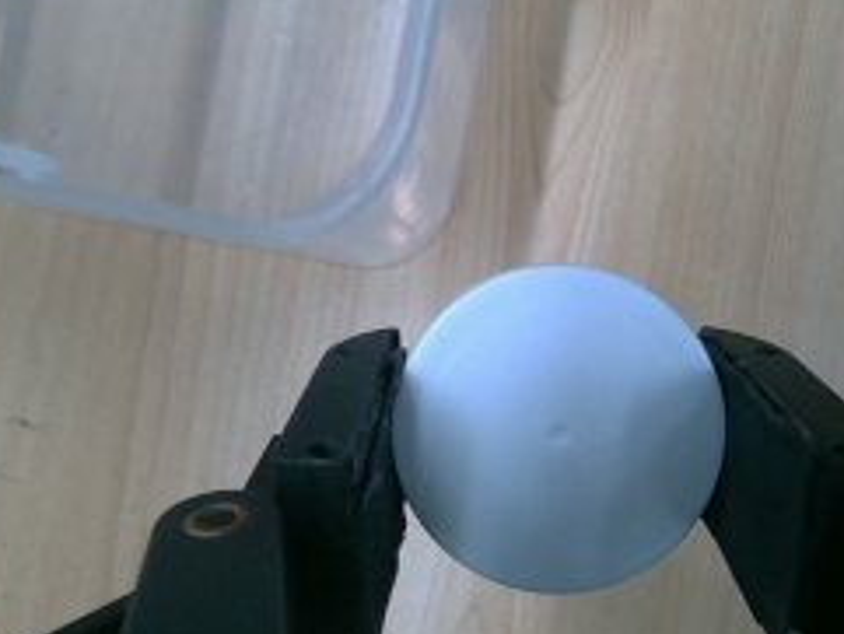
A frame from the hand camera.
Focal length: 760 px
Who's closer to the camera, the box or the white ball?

The white ball

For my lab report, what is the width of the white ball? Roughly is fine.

38mm

